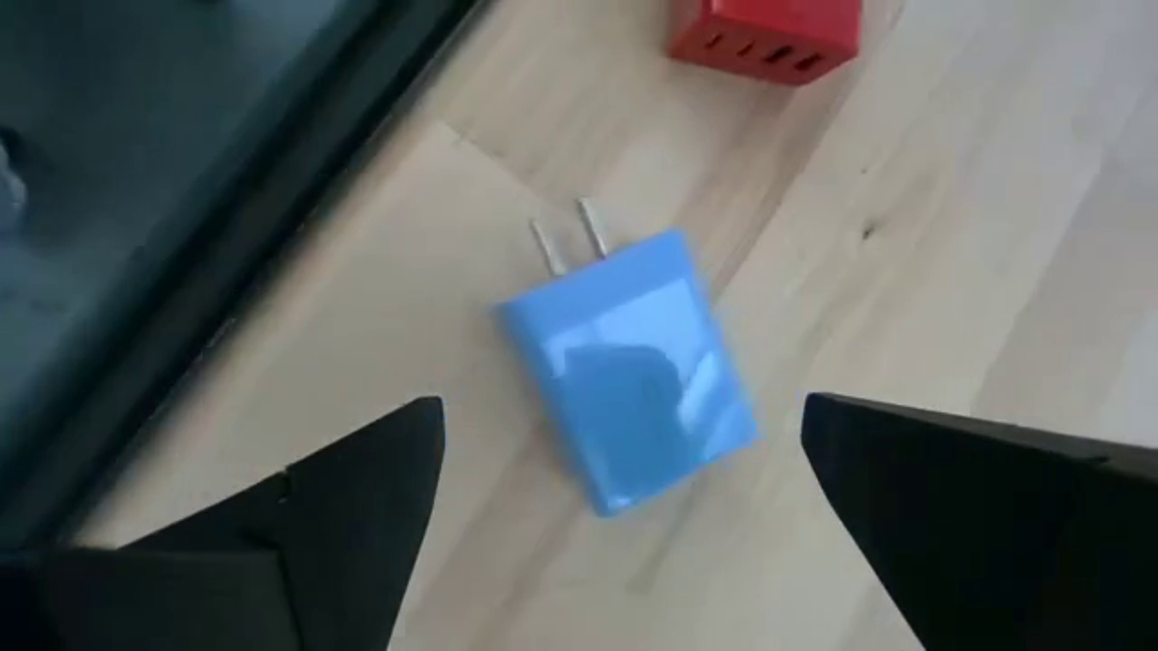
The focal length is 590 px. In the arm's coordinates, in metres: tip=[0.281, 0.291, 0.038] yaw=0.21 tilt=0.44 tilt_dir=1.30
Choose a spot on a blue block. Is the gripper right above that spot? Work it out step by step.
Blue block: pixel (612, 328)
Spot straight below the gripper: (594, 406)
Error right in the picture ≈ 0.004 m
Error up in the picture ≈ 0.019 m
Picture right, in the arm's axes = (cos(yaw), sin(yaw)) = (cos(0.21), sin(0.21)) = (0.978, 0.208)
Picture up, in the arm's axes = (-sin(yaw), cos(yaw)) = (-0.208, 0.978)
Move = error right × picture right + error up × picture up = 0.004 × (0.978, 0.208) + 0.019 × (-0.208, 0.978) = (0.000, 0.019) m
Goal = tip + move = (0.281, 0.291) + (0.000, 0.019) = (0.281, 0.310) m
Length of the move = √(0.000² + 0.019²) = 0.019 m
Lined up (within 0.02 m)? 0.019 < 0.02, so yes
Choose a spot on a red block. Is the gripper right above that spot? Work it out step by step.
Red block: pixel (782, 42)
Spot straight below the gripper: (594, 406)
Error right in the picture ≈ 0.051 m
Error up in the picture ≈ 0.094 m
Picture right, in the arm's axes = (cos(yaw), sin(yaw)) = (cos(0.21), sin(0.21)) = (0.978, 0.208)
Picture up, in the arm's axes = (-sin(yaw), cos(yaw)) = (-0.208, 0.978)
Move = error right × picture right + error up × picture up = 0.051 × (0.978, 0.208) + 0.094 × (-0.208, 0.978) = (0.030, 0.103) m
Goal = tip + move = (0.281, 0.291) + (0.030, 0.103) = (0.311, 0.394) m
Length of the move = √(0.030² + 0.103²) = 0.107 m
Lined up (within 0.02 m)? 0.107 ≥ 0.02, so no
